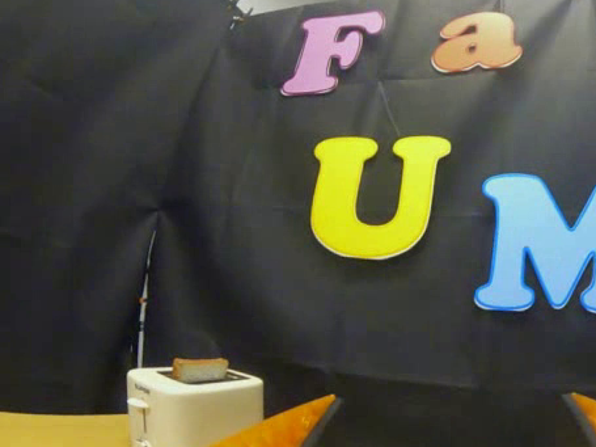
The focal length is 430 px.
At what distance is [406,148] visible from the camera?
864 mm

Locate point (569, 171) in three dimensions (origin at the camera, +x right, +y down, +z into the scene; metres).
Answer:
(0.486, -0.117, 0.666)

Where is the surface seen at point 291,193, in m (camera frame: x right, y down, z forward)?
(-0.017, -0.078, 0.991)

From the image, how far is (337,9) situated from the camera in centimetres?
115.4

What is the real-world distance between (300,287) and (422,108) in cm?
51.2

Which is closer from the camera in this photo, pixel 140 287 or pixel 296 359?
pixel 296 359

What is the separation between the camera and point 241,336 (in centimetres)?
95.4

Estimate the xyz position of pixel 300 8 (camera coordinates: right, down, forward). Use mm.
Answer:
(-54, -786, 1250)

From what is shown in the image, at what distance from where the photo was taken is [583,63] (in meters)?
0.71

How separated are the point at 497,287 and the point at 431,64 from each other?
604 millimetres

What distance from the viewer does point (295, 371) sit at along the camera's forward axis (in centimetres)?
85.4

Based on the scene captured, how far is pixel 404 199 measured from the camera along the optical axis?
83.2cm

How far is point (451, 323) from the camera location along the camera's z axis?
70.9 cm

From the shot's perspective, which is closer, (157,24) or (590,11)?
(590,11)

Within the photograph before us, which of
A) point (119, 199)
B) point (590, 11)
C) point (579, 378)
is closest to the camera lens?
point (579, 378)

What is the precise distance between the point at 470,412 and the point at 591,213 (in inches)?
18.45

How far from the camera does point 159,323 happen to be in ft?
3.68

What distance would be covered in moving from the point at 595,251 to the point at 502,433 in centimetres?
41.1

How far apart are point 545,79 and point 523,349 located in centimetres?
63.4

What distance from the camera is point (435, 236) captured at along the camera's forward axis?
77.3 cm

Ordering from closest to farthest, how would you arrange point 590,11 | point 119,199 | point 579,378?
point 579,378 < point 590,11 < point 119,199

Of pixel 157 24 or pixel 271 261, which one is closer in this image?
pixel 271 261

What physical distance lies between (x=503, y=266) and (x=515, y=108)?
0.38 m
